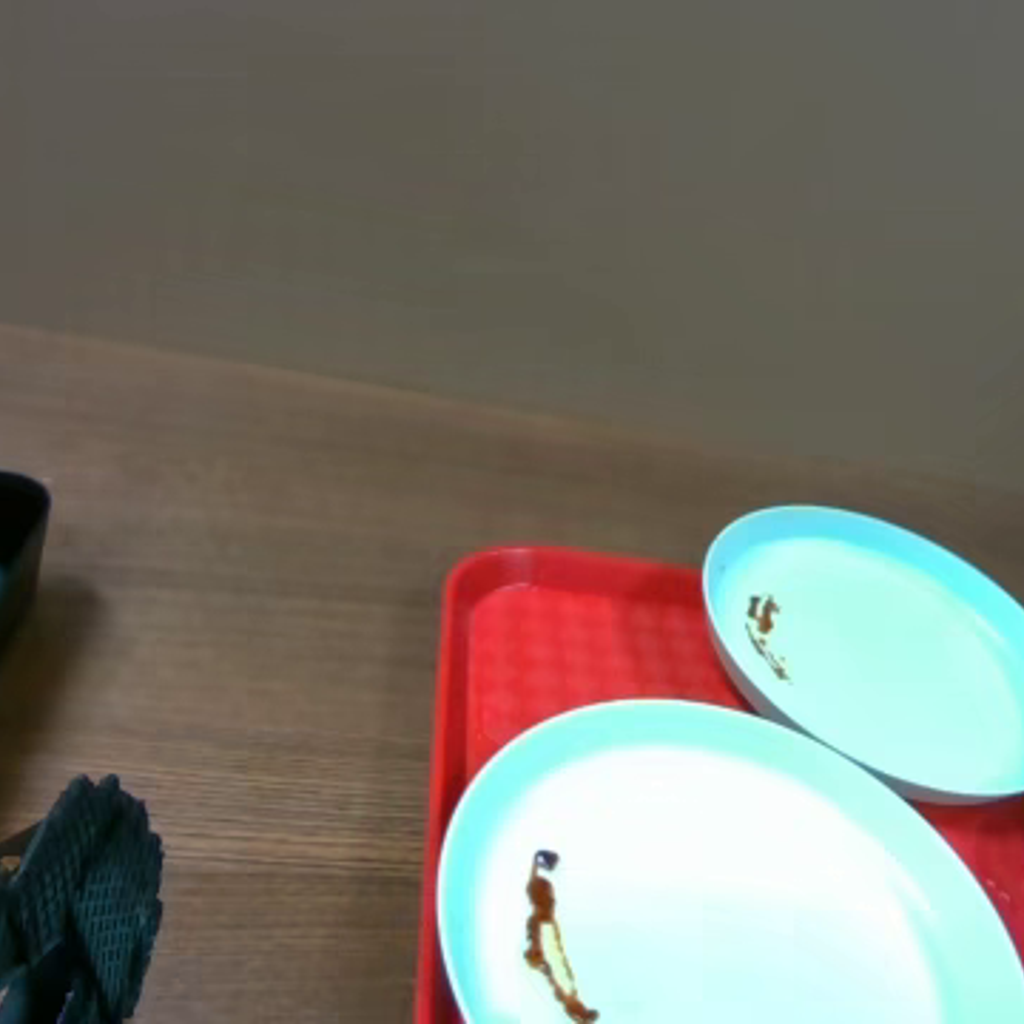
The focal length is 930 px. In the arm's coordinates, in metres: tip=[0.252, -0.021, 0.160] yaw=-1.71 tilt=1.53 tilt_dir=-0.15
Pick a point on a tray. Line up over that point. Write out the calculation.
Tray: pixel (553, 641)
Spot straight below the gripper: below the picture
Gap right in the picture ≈ 0.017 m
Gap up in the picture ≈ 0.267 m
Picture right, in the arm's axes = (cos(yaw), sin(yaw)) = (cos(-1.71), sin(-1.71)) = (-0.139, -0.990)
Picture up, in the arm's axes = (-sin(yaw), cos(yaw)) = (0.990, -0.139)
Move = gap right * picture right + gap up * picture up = 0.017 * (-0.139, -0.990) + 0.267 * (0.990, -0.139) = (0.262, -0.054) m
Target = tip + move = (0.252, -0.021) + (0.262, -0.054) = (0.514, -0.075) m
Distance to move = sqrt(0.262^2 + (-0.054)^2) = 0.268 m
Lined up to begin with (within 0.02 m)? 0.268 >= 0.02, so no
